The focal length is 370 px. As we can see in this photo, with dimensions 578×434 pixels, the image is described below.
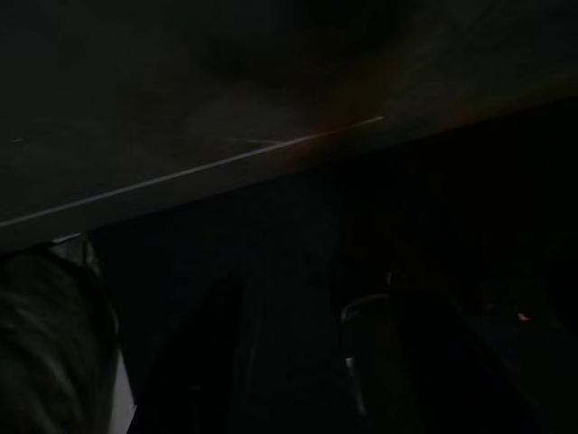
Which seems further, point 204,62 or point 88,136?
point 88,136

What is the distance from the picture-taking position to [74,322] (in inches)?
22.92

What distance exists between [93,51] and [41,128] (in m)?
0.063

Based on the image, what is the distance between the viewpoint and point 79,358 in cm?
57.0

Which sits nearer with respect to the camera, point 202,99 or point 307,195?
point 202,99

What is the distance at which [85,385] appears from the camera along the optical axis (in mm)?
573

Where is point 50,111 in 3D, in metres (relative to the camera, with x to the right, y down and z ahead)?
(-0.093, -0.038, 0.135)

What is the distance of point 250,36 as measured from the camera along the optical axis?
0.396ft

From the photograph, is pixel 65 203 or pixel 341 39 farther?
pixel 65 203

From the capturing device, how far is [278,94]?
186mm

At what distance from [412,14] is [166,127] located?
0.125 metres

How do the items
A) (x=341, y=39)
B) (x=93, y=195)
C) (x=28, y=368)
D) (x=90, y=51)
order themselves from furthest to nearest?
1. (x=28, y=368)
2. (x=93, y=195)
3. (x=341, y=39)
4. (x=90, y=51)

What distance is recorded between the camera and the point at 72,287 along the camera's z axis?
0.610 meters

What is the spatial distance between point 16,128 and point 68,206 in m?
0.216

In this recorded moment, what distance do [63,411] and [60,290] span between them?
18.2cm

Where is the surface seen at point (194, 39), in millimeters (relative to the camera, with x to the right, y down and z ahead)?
(-32, -54, 112)

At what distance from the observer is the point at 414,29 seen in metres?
0.153

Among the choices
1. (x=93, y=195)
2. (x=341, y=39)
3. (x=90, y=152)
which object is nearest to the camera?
(x=341, y=39)

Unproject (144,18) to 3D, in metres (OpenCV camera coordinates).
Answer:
(-0.041, -0.052, 0.097)

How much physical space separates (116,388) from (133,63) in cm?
71.9

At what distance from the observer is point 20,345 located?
1.705ft

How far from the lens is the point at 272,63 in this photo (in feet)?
0.481

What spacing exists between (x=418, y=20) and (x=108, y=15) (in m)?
0.114
